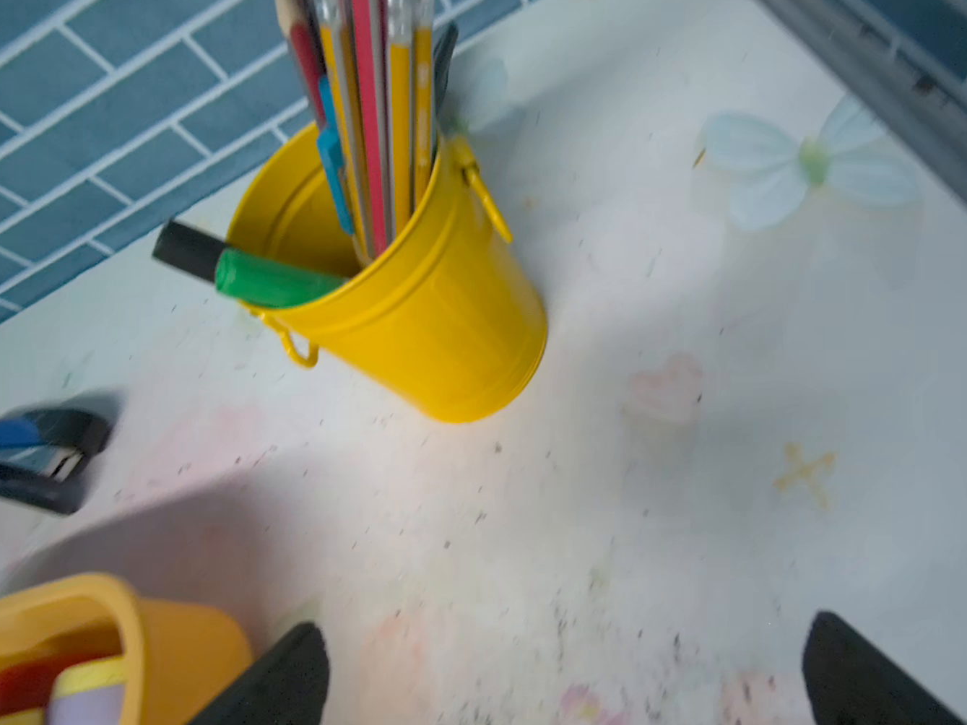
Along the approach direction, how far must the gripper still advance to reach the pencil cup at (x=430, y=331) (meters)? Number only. 0.119
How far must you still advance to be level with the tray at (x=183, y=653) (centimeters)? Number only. 6.9
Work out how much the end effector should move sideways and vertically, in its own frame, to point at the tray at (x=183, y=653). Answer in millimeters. 158 left / 108 down
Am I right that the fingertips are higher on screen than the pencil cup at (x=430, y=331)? no
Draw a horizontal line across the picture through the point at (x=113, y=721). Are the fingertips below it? no
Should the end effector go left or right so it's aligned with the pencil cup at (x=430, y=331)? left
